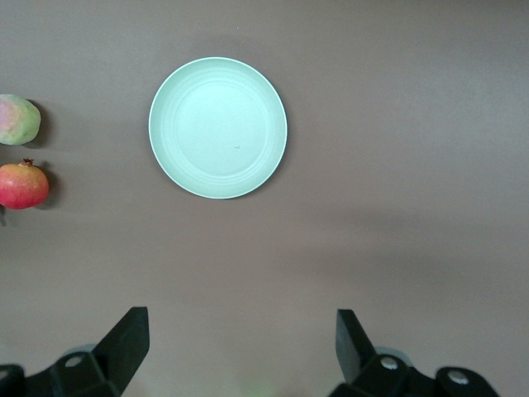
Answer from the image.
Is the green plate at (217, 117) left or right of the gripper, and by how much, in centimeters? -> Something like 6.8 centimeters left.
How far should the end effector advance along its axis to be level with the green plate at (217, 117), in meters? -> 0.397 meters along the approach axis.
